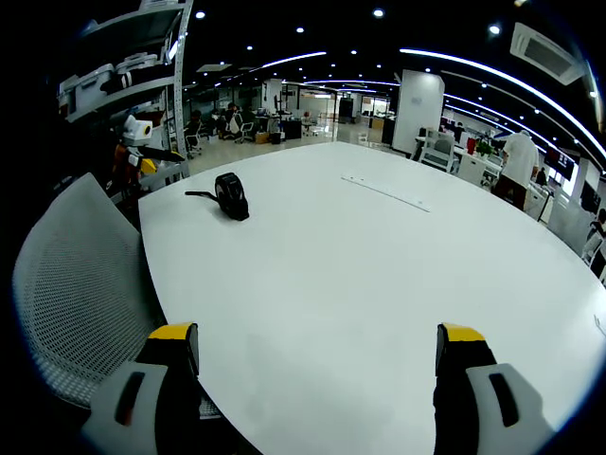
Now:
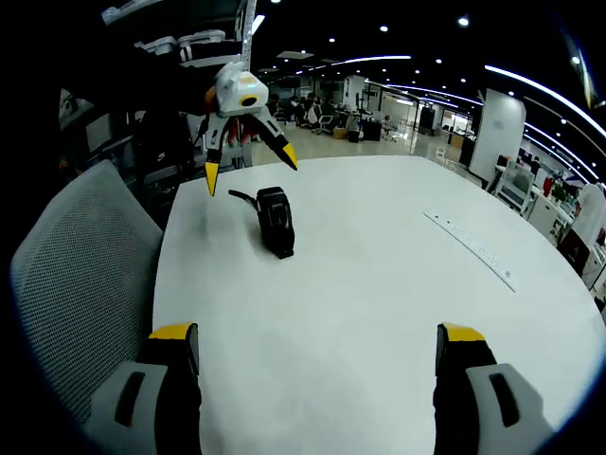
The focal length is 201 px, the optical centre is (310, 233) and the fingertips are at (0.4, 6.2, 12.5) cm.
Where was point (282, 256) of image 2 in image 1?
[241, 219]
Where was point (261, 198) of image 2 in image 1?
[221, 181]
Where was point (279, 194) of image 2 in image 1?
[233, 176]
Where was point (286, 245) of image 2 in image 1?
[243, 211]
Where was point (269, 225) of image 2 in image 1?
[229, 198]
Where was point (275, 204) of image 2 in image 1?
[231, 181]
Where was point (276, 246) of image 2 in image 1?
[236, 213]
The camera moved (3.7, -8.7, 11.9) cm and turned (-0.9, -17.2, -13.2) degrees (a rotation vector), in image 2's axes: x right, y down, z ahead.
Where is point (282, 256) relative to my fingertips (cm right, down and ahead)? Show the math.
In image 1: (241, 219)
Lens distortion: small
Without the rotation = (241, 219) rotated by (0.9, 17.2, 13.2) degrees = (308, 209)
Parallax in y = 209 - 256 = -47 px
Pixels from centre = 209 - 233 = -24 px
Depth = (focal length × move down - pixels from centre × move ahead) / parallax = (201 × (-8.7) - (-24) × 11.9) / (-47) = (-1748.7 - (-285.6)) / (-47) = -1463.1 / (-47) = 31.1 cm
Right of the camera ≈ -4.4 cm
Down from the camera ≈ 3.7 cm
From the fingertips = (right, down, depth) - fingertips = (-4.4, 3.7, 31.1) - (0.4, 6.2, 12.5) = (-4.8, -2.5, 18.6) cm
Is that point where the fingertips would close? no
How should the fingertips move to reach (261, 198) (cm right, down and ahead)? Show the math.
In image 1: (221, 181)
Lens distortion: too large to triangulate
Depth by eye ≈ 29.4 cm
Right of the camera ≈ -7.4 cm
Down from the camera ≈ -5.2 cm
From the fingertips = (right, down, depth) - fingertips = (-7.4, -5.2, 29.4) - (0.4, 6.2, 12.5) = (-7.8, -11.4, 16.9) cm
Is that point where the fingertips would close? no
